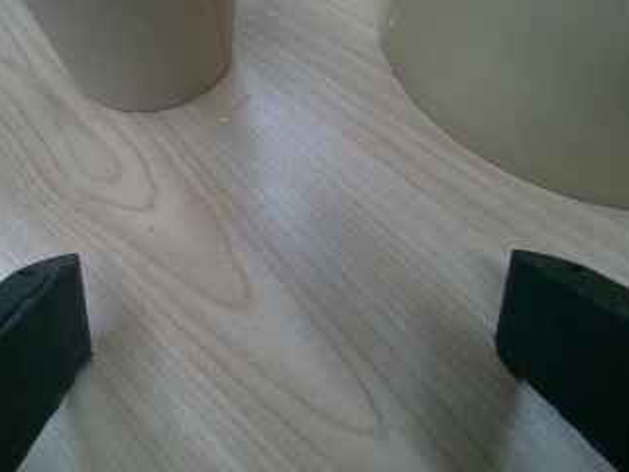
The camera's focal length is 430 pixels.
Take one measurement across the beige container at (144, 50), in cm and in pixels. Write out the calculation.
Real size ≈ 4.8 cm
Edges: (59, 55), (230, 55)
Apparent size = 230 - 59 = 171 px
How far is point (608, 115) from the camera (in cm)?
9.3
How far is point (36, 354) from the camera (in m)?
0.066
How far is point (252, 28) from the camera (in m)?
0.145
